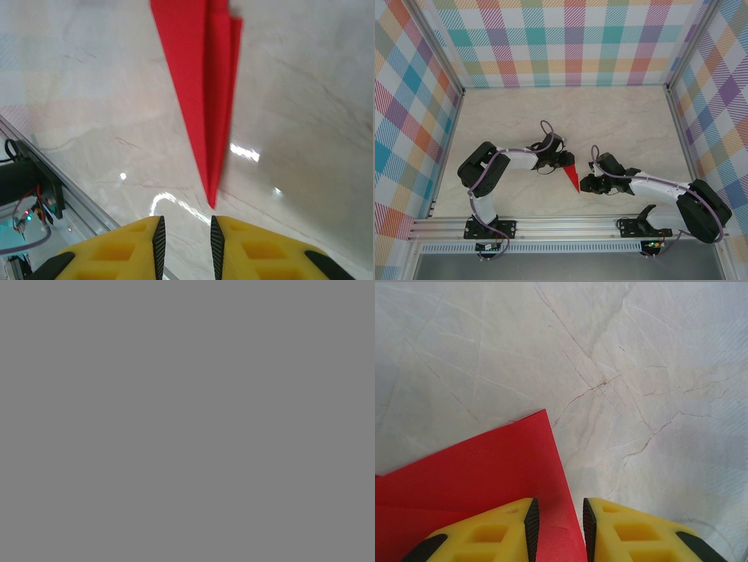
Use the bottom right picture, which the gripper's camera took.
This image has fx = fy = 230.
Give the depth of point (612,438) relative to the camera. [inches]
It's 4.9 inches away.
What depth does the camera see point (725,443) at (inches)?
I'd estimate 9.3 inches.
I want to know how far point (674,432) is from the camera. [inches]
Estimated at 6.5 inches.
Is the distance from the camera to the red paper at (491,468) smaller than the distance from the camera to point (610,412)?
Yes.
What is the depth value of point (595,541) (inches)?
It's roughly 3.0 inches from the lens.
